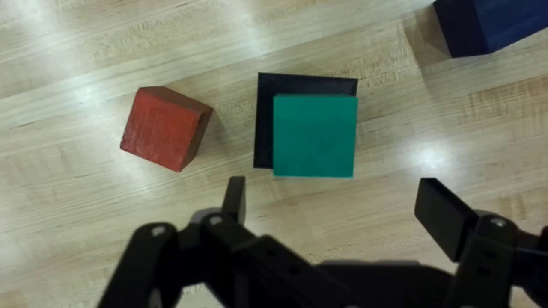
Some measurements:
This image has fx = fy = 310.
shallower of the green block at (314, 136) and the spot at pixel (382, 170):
green block at (314, 136)
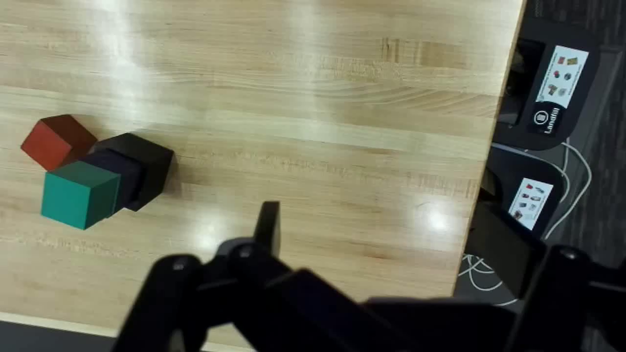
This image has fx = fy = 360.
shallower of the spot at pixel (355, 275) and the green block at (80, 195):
green block at (80, 195)
